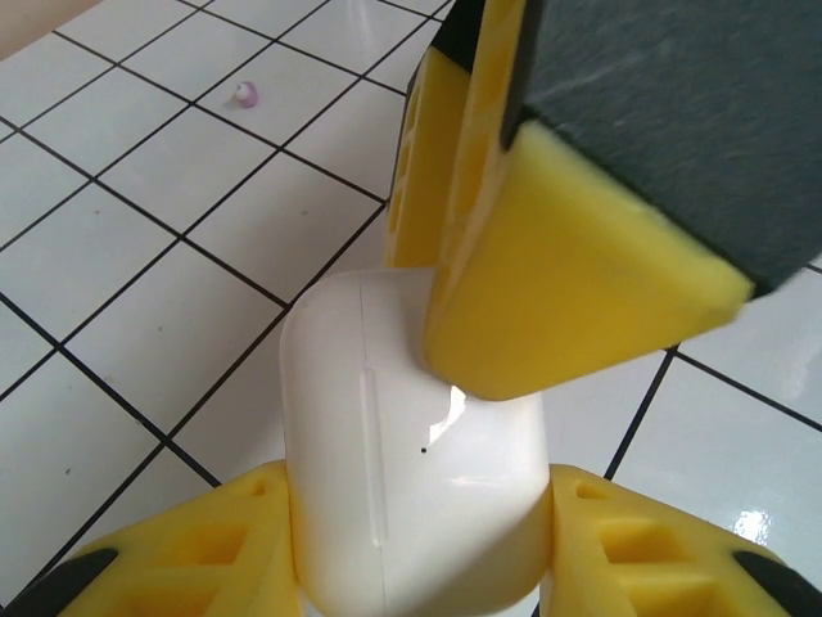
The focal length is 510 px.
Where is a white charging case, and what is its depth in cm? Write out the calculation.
Pixel: (387, 476)
Edge pixels: (285, 451), (545, 435)
Size in pixels = √((545 - 285)² + (451 - 435)²) = 260 px
Actual size ≈ 4.2 cm
Depth = focal length · actual size / size in pixels = 510 · 4.2 / 260 = 8.2 cm
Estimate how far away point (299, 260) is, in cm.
32.8
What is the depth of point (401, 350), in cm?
8.0
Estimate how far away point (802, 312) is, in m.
0.290
